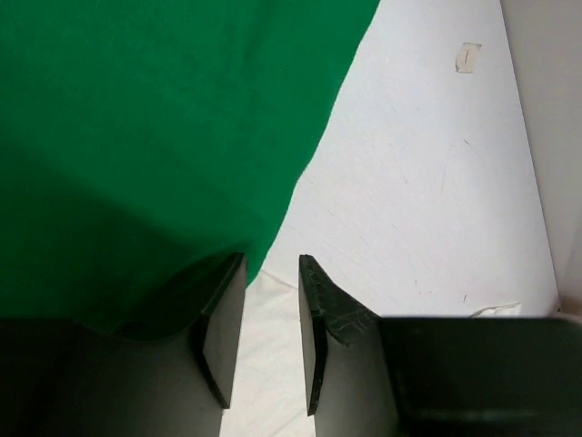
The green cloth near (136, 137) is at a depth of 5.4 inches.
From the spot at pixel (258, 334) to the spot at pixel (45, 145) it is 6.1 inches.
The photo places the spot at pixel (283, 205) at a depth of 7.5 inches.
